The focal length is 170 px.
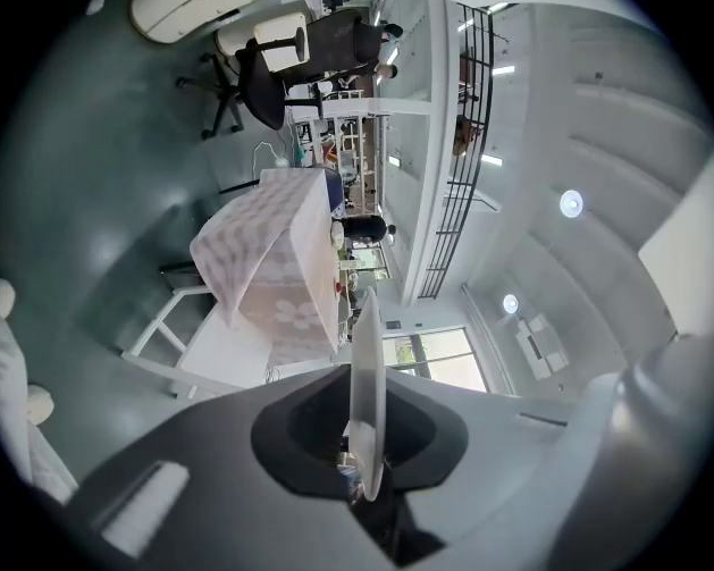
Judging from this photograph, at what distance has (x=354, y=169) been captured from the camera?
9.026ft

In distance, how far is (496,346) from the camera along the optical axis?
3.813 metres

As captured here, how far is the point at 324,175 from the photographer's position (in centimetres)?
79.7

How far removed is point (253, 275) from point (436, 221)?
3945 mm

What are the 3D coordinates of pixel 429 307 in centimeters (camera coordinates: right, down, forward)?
(242.6, 72.5, 544.6)

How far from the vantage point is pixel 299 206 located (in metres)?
0.414

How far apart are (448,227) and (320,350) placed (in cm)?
434.5

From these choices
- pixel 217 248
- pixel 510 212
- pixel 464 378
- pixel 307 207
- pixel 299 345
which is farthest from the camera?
pixel 464 378

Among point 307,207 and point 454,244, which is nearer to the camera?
point 307,207

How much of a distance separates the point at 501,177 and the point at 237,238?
17.719 ft

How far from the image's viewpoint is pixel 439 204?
10.429 ft

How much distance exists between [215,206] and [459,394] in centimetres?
135.8

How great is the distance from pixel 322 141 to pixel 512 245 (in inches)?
213.86

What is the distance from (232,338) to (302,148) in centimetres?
355.5

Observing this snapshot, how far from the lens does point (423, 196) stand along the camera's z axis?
3.110 metres

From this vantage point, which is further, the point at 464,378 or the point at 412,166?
the point at 464,378

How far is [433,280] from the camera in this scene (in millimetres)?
5193

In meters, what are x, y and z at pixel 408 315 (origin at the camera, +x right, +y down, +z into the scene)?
(1.654, 0.961, 5.383)

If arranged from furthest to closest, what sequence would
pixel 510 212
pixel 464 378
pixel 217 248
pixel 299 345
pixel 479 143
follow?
pixel 464 378
pixel 510 212
pixel 479 143
pixel 299 345
pixel 217 248

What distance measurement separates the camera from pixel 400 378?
83 mm

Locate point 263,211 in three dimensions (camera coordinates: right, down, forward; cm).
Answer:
(-25.3, -20.0, 41.2)

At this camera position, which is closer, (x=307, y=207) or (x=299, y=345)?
(x=307, y=207)

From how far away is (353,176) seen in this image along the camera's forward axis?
9.627ft
